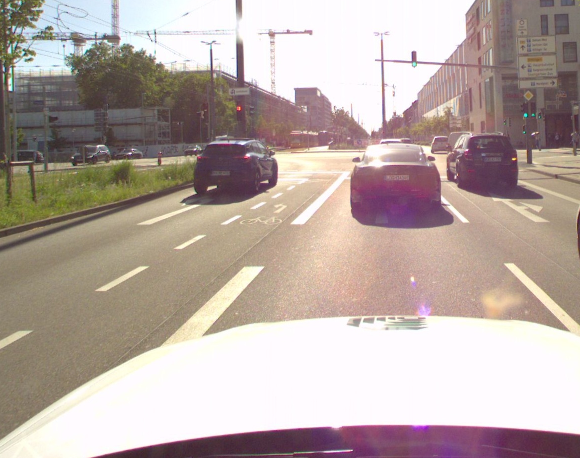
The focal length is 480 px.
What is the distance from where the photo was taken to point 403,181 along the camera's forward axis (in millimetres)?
9359

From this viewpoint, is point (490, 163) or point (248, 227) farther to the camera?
point (490, 163)

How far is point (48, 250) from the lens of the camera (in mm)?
7824

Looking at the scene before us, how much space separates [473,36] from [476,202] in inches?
2513

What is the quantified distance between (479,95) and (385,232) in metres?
63.6

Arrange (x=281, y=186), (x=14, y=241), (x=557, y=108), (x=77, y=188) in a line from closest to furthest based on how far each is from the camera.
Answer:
(x=14, y=241)
(x=77, y=188)
(x=281, y=186)
(x=557, y=108)

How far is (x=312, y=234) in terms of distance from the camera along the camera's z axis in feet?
26.7

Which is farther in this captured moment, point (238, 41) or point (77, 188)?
point (238, 41)

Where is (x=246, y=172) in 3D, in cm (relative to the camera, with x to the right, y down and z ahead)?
(-114, -160, 1397)

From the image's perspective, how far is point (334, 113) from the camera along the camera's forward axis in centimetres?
6492

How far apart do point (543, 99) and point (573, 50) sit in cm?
699

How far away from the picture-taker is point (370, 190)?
9.58m

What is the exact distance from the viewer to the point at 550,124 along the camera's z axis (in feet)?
201

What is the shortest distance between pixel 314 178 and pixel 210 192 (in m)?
5.19

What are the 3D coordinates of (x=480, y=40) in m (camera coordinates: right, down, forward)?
(26.24, -25.21, 59.60)

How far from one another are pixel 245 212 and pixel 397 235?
13.3 feet

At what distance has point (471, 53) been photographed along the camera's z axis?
66.3m

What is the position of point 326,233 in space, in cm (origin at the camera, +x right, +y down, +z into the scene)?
(66, 6, 807)

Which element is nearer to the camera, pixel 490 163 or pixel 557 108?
pixel 490 163

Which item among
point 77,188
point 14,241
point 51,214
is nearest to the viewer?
point 14,241

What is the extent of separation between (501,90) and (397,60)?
37.0 metres

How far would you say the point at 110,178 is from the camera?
15.3m

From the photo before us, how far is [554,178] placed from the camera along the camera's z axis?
1584cm
